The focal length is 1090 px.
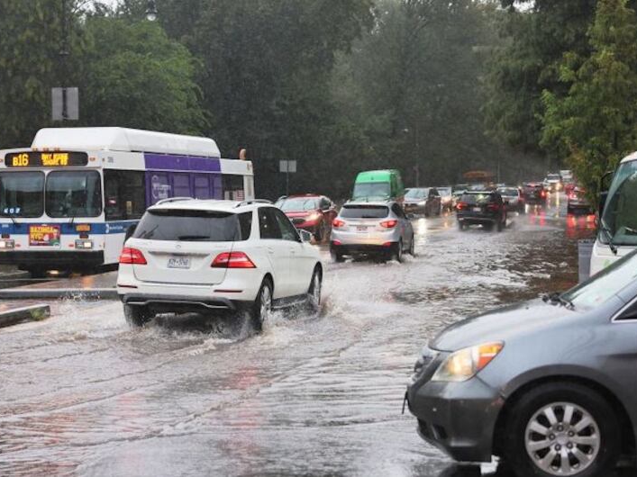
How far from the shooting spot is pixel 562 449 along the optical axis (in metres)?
6.37

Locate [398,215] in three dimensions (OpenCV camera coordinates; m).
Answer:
(2.10, -0.60, 28.58)

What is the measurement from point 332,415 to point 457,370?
2.45m

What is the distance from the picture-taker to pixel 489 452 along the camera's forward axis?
6.43 metres

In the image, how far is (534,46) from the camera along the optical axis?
126 feet

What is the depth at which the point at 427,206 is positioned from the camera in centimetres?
6450

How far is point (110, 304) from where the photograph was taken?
58.8 feet

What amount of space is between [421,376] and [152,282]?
7.69 m

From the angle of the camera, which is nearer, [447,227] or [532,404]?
[532,404]

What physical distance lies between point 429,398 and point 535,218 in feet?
185

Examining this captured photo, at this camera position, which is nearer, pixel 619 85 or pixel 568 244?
pixel 619 85

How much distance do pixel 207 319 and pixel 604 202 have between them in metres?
5.93

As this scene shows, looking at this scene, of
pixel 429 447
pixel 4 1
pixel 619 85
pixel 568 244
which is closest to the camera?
pixel 429 447

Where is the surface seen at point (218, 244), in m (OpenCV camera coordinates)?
(-1.28, 0.07, 13.89)

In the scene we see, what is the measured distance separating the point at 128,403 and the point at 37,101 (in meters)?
35.3

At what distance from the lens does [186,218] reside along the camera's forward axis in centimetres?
1413

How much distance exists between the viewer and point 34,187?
2388cm

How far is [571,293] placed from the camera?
735 centimetres

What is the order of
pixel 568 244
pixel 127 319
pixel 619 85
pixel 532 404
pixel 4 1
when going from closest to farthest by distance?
pixel 532 404, pixel 127 319, pixel 619 85, pixel 568 244, pixel 4 1

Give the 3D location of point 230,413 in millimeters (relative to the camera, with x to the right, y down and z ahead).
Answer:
(-720, 1429, 8885)

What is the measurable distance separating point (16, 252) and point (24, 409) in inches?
592

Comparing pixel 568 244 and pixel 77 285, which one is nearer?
pixel 77 285

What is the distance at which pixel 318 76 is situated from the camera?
2909 inches
